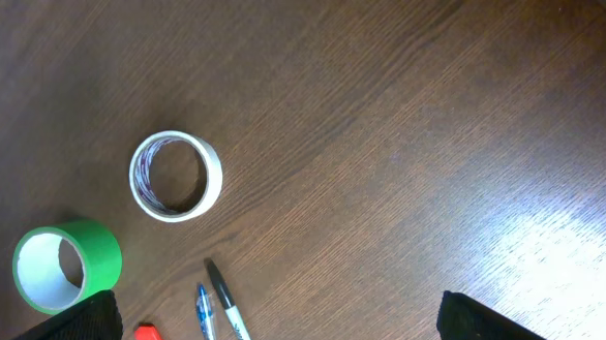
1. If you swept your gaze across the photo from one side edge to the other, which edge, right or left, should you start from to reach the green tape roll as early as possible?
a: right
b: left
b
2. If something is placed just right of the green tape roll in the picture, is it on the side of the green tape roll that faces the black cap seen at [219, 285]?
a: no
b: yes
b
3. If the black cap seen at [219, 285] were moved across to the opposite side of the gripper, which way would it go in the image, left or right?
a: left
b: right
b
